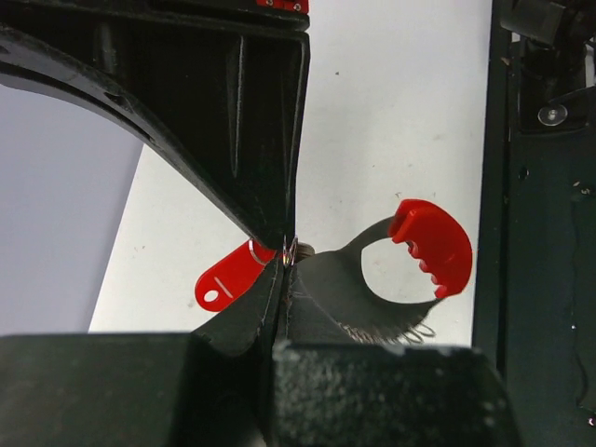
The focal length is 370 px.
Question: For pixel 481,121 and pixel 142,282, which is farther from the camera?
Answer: Pixel 142,282 is the more distant one.

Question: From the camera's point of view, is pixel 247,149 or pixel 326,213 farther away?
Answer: It would be pixel 326,213.

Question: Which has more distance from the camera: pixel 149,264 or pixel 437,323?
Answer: Looks like pixel 149,264.

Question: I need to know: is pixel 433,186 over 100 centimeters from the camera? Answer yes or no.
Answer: no

